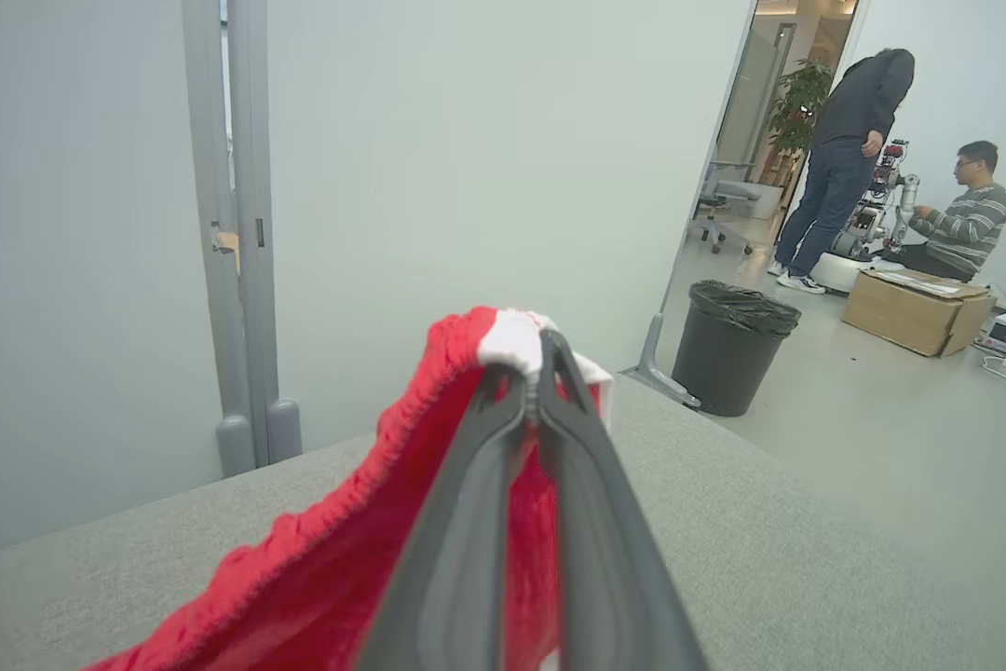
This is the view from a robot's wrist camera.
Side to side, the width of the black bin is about 0.8 feet.
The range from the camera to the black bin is 3.9 feet.
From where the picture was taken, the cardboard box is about 7.7 feet away.
